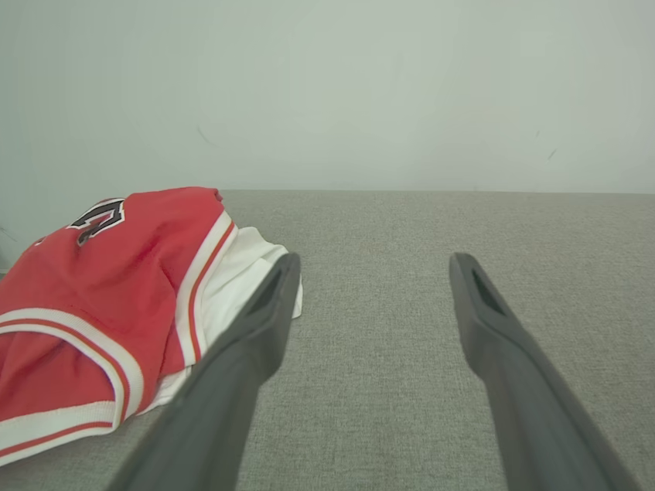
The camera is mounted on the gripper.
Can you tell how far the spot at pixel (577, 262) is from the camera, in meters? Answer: approximately 0.307 meters
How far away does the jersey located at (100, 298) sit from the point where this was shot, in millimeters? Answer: approximately 246 millimeters
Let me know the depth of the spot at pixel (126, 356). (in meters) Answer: approximately 0.234 meters
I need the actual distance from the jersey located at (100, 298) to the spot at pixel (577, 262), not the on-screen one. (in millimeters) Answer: approximately 359 millimeters
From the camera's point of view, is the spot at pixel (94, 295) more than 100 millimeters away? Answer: yes
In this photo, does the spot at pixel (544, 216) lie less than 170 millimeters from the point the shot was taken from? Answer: no
